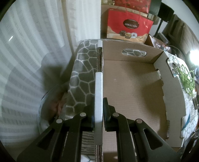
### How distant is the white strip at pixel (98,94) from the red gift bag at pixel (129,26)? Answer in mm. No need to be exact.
roughly 544 millimeters

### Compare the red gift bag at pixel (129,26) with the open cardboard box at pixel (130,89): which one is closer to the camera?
the open cardboard box

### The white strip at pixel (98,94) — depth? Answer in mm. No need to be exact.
roughly 89 millimeters

